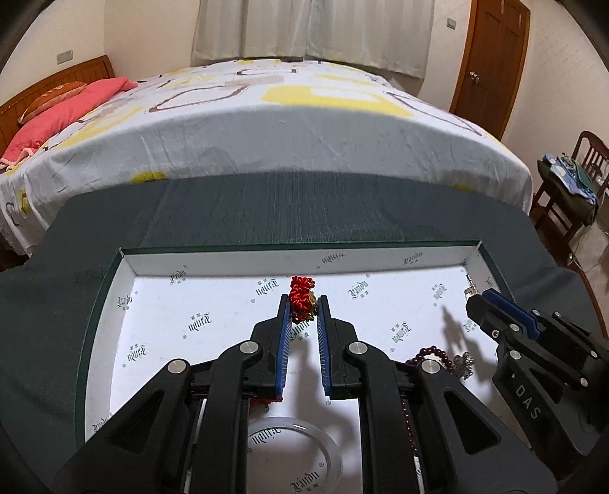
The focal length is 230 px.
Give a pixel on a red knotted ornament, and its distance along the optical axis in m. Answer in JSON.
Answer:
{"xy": [302, 298], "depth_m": 0.115}

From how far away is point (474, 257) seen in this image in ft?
0.615

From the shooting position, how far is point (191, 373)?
64 millimetres

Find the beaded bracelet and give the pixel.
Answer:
(428, 352)

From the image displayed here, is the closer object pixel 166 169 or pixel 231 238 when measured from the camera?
pixel 231 238

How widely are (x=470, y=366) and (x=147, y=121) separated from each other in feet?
1.749

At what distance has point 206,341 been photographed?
143 mm

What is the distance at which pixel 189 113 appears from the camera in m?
0.293

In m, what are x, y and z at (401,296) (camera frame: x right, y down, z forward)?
(0.079, 0.041, 0.177)

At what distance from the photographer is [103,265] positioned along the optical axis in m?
0.176

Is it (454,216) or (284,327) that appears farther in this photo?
(454,216)

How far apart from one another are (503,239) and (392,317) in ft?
0.821

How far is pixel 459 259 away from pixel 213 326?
8.92 inches

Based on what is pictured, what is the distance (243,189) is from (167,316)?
0.621ft

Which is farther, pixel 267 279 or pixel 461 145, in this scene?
pixel 461 145

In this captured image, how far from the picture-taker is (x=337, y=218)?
26.3cm

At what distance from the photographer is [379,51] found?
111.3 centimetres

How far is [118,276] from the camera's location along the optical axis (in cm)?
14.4

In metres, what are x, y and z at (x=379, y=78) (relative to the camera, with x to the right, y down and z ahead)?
(0.430, -0.964, 1.051)
